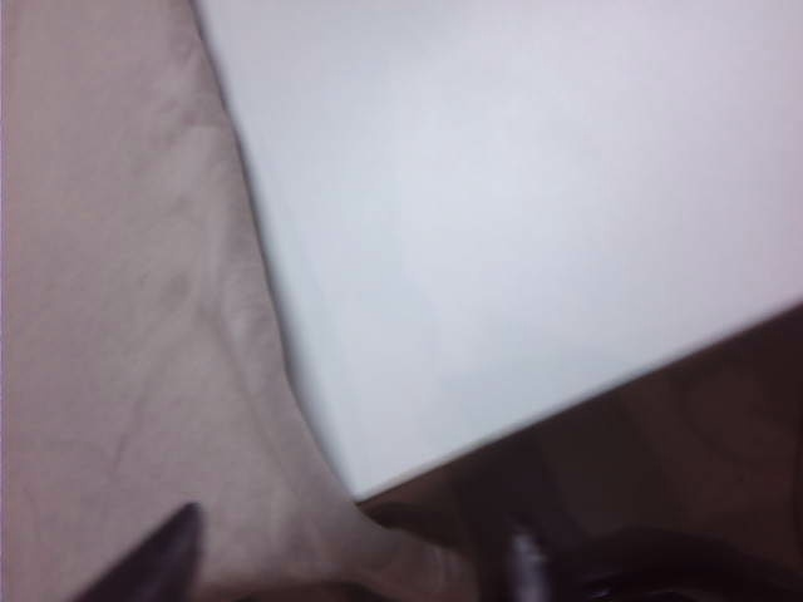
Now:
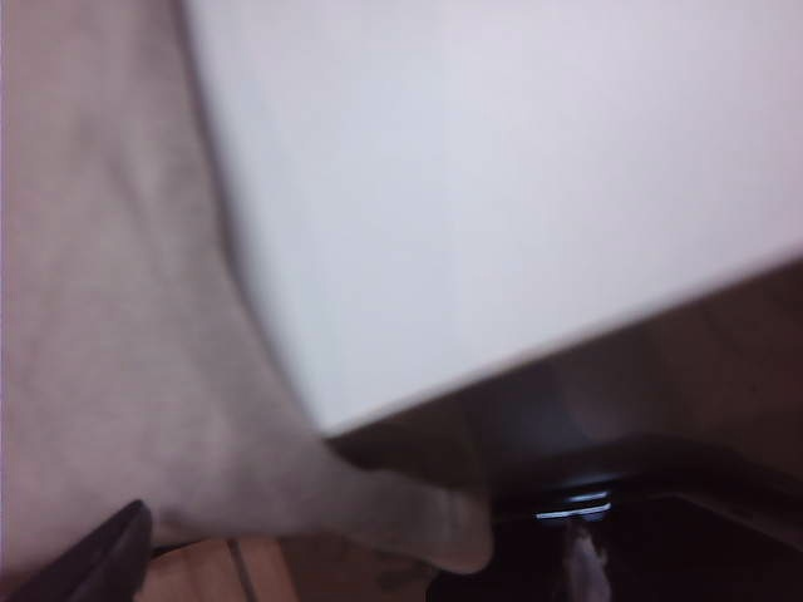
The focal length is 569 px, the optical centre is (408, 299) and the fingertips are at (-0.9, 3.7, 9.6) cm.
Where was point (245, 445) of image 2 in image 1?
[298, 508]
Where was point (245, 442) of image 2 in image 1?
[298, 506]
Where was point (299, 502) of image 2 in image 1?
[337, 550]
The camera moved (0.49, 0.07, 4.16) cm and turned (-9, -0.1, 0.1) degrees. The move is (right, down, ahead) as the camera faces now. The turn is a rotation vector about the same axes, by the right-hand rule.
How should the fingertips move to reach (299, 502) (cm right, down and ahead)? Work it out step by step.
Match in image 1: (337, 550)
Lens distortion: small
Without the rotation = (337, 550) rotated by (9, 0.1, -0.1) degrees = (342, 449)
Parallax in y = 449 - 502 = -53 px
Pixels from centre = 449 - 299 = 150 px
Depth = (focal length * move down - pixels from centre * move ahead) / parallax = (569 * 0.07 - 150 * 4.16) / (-53) = (39.83 - 624) / (-53) = -584.17 / (-53) = 11.0 cm
Right of the camera = (x - centre x) * depth / focal length = (299 - 408) * 11.0 / 569 = -2.1 cm
Down from the camera = (y - centre y) * depth / focal length = (502 - 299) * 11.0 / 569 = 3.9 cm
From the fingertips = (right, down, depth) - fingertips = (-2.1, 3.9, 11.0) - (-0.9, 3.7, 9.6) = (-1.2, 0.2, 1.4) cm
Between the fingers? maybe
